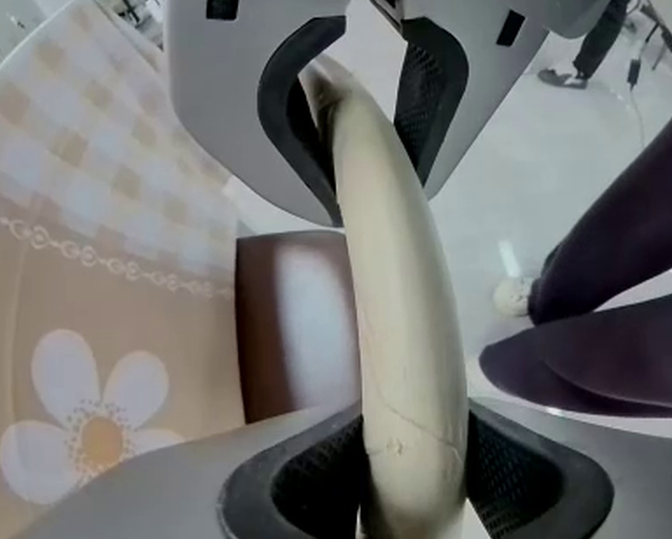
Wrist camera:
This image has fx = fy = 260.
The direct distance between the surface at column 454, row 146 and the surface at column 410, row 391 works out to 98mm.
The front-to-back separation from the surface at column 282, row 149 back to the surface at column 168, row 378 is 191mm.
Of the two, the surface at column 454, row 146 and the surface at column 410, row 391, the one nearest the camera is the surface at column 410, row 391.
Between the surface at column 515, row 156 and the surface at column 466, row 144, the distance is 968mm.
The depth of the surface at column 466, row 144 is 97mm.
